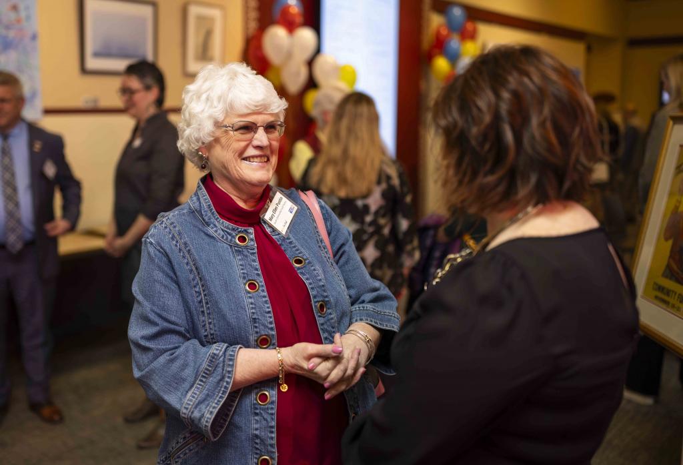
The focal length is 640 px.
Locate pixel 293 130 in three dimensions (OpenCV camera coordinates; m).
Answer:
(-0.43, -0.91, 5.71)

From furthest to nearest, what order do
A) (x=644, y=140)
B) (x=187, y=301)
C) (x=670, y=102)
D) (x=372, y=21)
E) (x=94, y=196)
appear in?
(x=644, y=140) > (x=372, y=21) > (x=94, y=196) > (x=670, y=102) > (x=187, y=301)

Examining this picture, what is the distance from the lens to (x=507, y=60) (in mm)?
960

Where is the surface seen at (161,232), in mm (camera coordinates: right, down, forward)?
(-385, 0, 1365)

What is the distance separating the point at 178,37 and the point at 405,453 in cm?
443

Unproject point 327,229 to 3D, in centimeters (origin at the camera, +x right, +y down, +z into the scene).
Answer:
(-3, -1, 161)

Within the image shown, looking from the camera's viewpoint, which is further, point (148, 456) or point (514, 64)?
point (148, 456)

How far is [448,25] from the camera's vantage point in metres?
7.36

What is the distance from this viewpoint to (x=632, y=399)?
354 cm

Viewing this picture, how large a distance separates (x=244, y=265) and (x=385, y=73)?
229 inches

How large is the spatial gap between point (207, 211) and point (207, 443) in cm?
51

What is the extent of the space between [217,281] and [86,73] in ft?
11.3

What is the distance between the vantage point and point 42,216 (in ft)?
10.6

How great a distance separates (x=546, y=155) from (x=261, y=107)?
2.51 ft

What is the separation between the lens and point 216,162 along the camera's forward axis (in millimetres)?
1491

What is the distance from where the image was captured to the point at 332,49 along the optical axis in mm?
5879

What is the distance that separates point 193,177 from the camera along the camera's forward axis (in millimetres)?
5102

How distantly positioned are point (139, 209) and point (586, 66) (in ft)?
40.8

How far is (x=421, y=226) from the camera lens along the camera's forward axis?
119 inches

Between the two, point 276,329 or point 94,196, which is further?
point 94,196

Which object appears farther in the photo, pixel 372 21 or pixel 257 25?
pixel 372 21

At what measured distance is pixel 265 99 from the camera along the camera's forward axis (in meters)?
1.48

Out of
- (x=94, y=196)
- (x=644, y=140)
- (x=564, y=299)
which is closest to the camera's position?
(x=564, y=299)
